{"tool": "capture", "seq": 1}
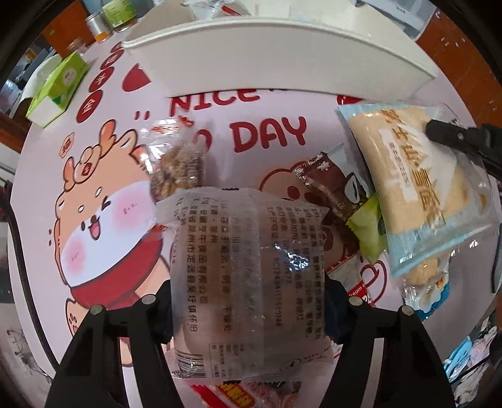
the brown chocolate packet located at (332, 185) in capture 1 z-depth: 13.0 centimetres.
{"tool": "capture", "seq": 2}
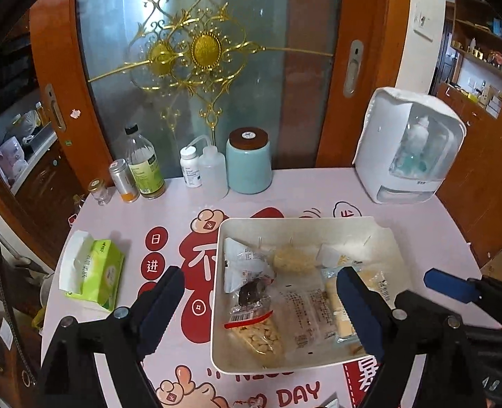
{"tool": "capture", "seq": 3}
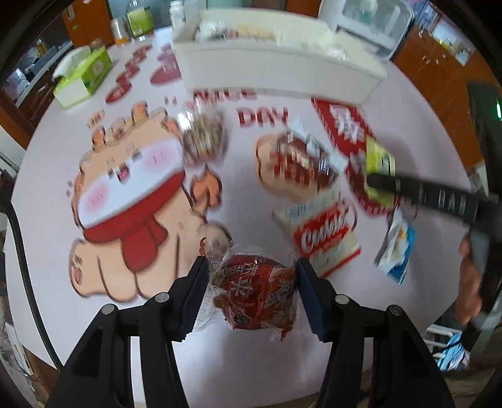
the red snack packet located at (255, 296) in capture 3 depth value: 9.1 centimetres.
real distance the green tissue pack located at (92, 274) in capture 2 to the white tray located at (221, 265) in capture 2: 24.6 centimetres.
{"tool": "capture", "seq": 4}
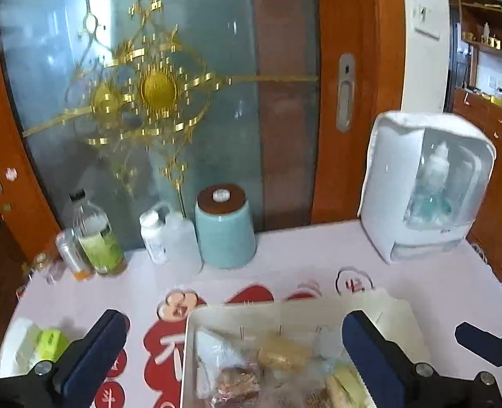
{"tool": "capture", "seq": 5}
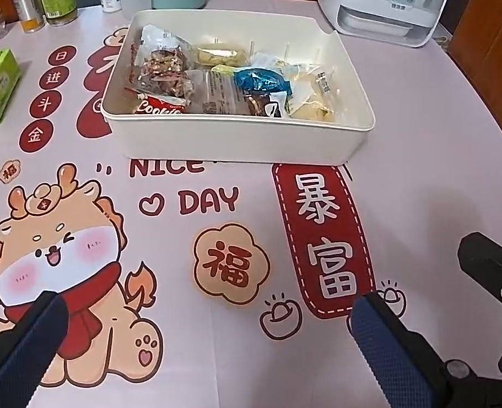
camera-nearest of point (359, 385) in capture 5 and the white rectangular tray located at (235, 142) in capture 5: Point (359, 385) in capture 5.
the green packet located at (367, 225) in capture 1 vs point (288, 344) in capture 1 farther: The green packet located at (367, 225) in capture 1.
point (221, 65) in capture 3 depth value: 19.4 centimetres.
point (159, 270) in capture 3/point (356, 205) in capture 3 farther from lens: Point (356, 205) in capture 3.
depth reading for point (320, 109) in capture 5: 41.5 centimetres.
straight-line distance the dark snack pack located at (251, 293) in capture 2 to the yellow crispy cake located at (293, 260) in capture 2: 9.3 centimetres.
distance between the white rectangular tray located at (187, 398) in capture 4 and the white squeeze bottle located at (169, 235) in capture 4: 27.4 centimetres.
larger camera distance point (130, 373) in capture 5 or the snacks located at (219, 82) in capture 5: The snacks located at (219, 82) in capture 5.
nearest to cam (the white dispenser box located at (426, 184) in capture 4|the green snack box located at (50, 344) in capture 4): The green snack box.
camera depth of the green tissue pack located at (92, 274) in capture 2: 29.5 centimetres.
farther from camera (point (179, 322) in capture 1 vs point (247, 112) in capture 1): Point (247, 112) in capture 1.
